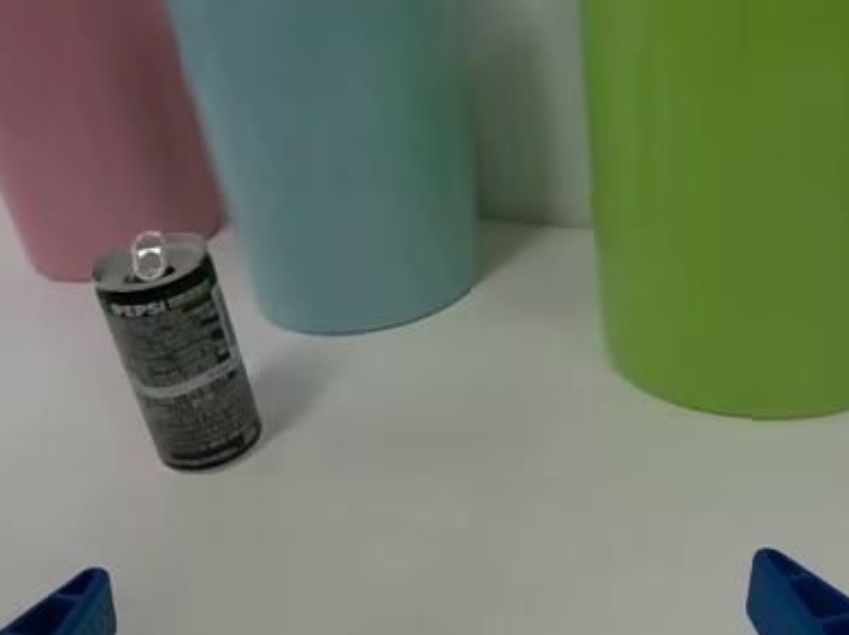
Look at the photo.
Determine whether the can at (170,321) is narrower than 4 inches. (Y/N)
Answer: Y.
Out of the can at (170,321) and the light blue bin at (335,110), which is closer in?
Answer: The can.
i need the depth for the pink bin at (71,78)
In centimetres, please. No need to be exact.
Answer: Around 56 centimetres.
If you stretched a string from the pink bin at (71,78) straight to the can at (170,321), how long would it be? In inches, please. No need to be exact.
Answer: Around 11 inches.
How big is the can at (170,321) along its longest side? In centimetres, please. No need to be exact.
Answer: Around 11 centimetres.
